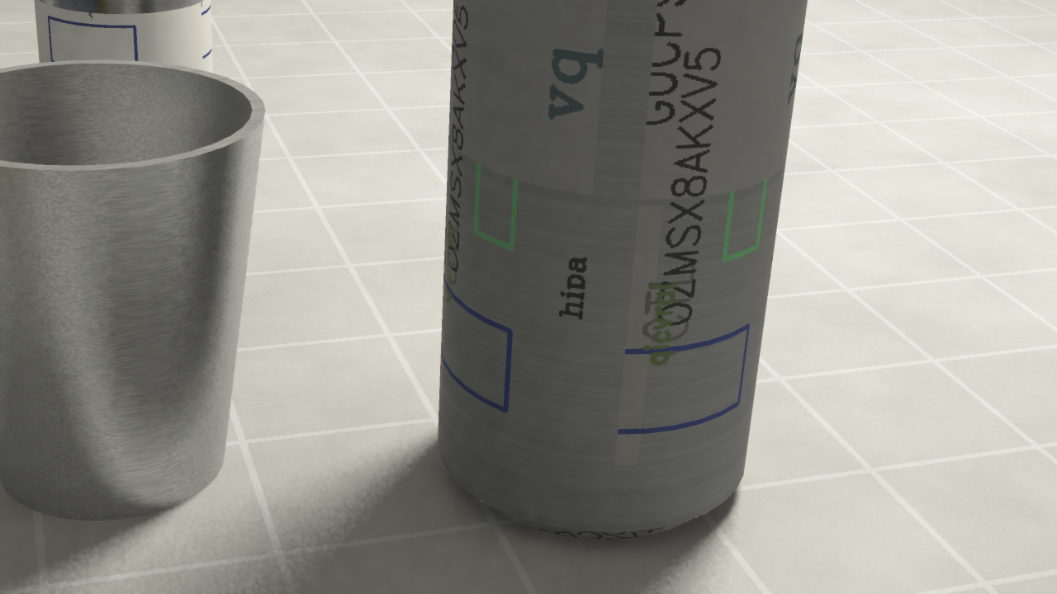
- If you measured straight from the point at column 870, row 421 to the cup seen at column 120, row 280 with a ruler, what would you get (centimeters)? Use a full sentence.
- Between the point at column 870, row 421 and the cup seen at column 120, row 280, the distance is 20.9 centimetres.
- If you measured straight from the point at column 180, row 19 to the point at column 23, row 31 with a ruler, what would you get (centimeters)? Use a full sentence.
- Between the point at column 180, row 19 and the point at column 23, row 31, the distance is 26.0 centimetres.
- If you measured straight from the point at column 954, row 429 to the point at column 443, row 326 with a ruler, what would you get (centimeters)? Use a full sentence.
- Between the point at column 954, row 429 and the point at column 443, row 326, the distance is 15.0 centimetres.
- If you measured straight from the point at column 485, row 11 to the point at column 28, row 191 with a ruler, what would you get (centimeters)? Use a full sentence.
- Between the point at column 485, row 11 and the point at column 28, row 191, the distance is 10.1 centimetres.
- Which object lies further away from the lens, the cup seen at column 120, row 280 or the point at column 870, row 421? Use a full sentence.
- Comparing how far the cup seen at column 120, row 280 and the point at column 870, row 421 are from the camera, the farther is the point at column 870, row 421.
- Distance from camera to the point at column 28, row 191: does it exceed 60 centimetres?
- Nope
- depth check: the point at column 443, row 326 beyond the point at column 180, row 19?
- Nope
